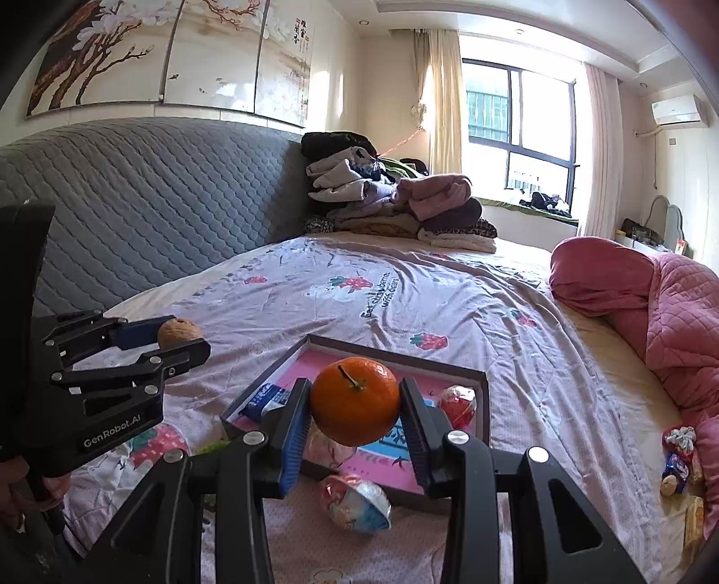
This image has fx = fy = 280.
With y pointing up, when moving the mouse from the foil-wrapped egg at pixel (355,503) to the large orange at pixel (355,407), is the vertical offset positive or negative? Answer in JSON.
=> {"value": "positive"}
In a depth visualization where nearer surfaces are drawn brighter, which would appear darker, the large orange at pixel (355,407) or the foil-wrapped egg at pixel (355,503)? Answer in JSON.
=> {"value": "the foil-wrapped egg"}
